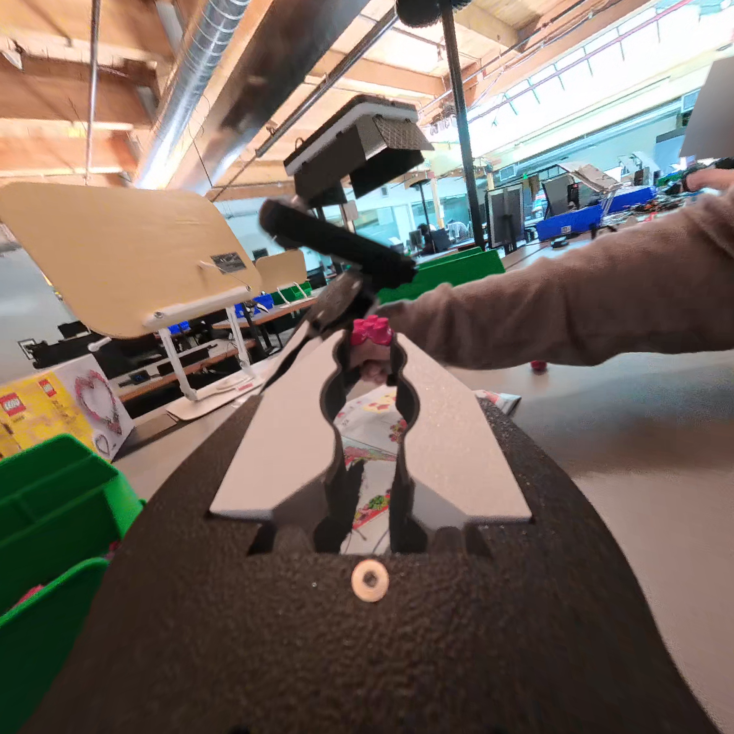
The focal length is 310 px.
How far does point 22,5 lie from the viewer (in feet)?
7.179

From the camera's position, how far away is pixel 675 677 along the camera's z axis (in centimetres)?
4.4

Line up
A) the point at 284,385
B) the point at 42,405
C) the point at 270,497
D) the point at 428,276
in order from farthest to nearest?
the point at 428,276 > the point at 42,405 > the point at 284,385 > the point at 270,497

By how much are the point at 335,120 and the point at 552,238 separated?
1543 mm

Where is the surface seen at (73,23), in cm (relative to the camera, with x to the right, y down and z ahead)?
(-225.2, -264.3, 236.7)

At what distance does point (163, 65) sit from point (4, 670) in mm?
5027

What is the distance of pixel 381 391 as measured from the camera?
39.2 centimetres

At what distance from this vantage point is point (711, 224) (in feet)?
0.661

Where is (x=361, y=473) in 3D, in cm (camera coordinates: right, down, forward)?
(-0.4, 8.3, 24.0)

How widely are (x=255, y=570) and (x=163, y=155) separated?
4.977 metres

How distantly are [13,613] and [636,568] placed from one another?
0.229 metres

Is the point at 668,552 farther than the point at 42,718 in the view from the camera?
Yes

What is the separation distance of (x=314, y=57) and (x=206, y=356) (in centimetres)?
236.8

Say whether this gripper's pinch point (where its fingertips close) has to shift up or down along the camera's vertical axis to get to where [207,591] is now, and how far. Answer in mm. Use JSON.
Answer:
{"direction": "down", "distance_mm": 50}

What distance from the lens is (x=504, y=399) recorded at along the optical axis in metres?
0.295

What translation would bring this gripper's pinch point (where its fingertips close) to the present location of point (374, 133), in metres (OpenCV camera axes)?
(0.015, -0.425, 0.428)

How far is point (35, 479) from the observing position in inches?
8.90

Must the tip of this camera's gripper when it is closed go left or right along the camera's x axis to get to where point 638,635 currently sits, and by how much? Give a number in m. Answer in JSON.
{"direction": "right", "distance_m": 0.041}

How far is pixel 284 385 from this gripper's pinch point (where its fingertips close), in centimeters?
6.3

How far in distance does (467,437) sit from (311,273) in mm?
4032

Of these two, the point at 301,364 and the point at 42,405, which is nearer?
the point at 301,364

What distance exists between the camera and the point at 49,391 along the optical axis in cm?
36.0

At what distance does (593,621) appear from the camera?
0.049 metres

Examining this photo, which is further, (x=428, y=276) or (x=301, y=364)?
(x=428, y=276)

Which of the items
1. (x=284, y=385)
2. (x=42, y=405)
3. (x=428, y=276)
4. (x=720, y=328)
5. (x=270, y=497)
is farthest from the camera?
(x=428, y=276)

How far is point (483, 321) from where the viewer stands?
0.840 feet

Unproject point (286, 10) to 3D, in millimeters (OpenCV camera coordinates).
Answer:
(-597, -2647, 2284)
